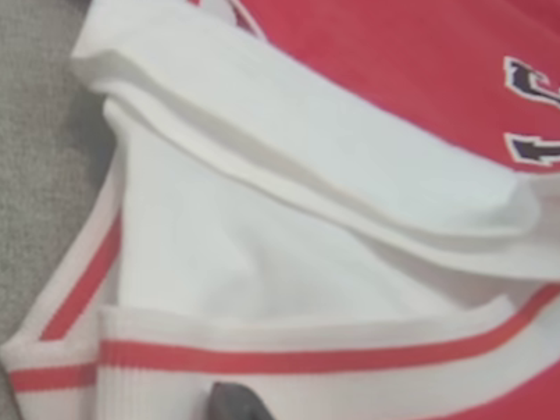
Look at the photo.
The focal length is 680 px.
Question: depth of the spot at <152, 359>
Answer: 0.103 meters from the camera.

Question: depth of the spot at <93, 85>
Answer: 0.136 meters from the camera.

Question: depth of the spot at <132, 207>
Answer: 0.121 meters from the camera.

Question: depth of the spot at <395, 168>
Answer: 0.155 meters from the camera.

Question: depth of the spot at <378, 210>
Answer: 0.144 meters from the camera.

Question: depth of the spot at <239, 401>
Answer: 0.097 meters from the camera.

